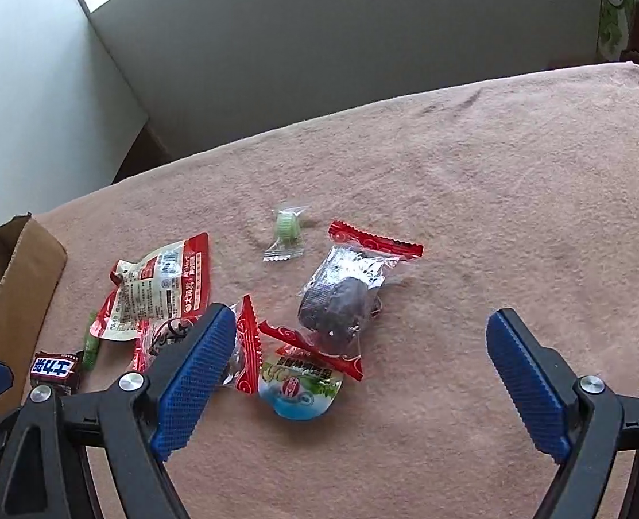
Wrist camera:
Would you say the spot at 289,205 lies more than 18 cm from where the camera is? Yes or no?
yes
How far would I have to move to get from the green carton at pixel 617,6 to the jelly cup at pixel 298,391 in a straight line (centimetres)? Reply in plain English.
They're about 85.6 cm apart.
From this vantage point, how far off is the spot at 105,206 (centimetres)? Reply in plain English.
33.6 cm, roughly.
